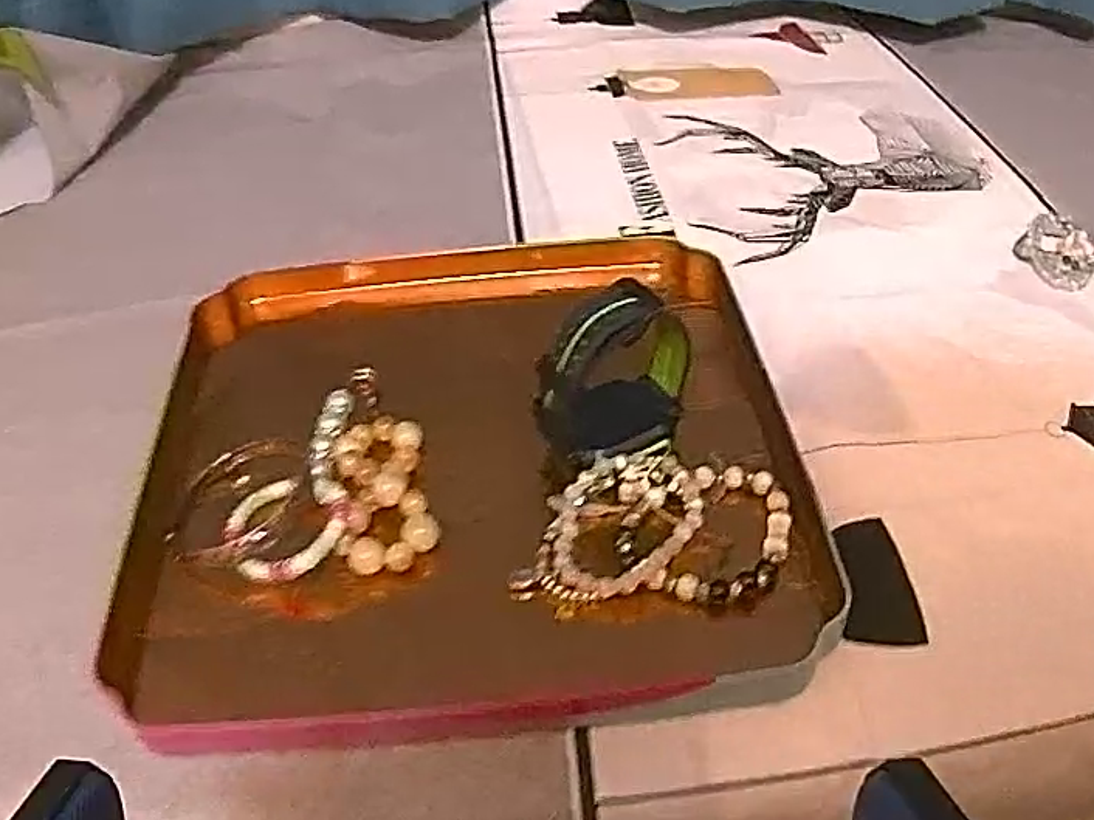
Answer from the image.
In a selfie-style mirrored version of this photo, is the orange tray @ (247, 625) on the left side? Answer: no
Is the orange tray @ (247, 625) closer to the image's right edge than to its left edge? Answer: no
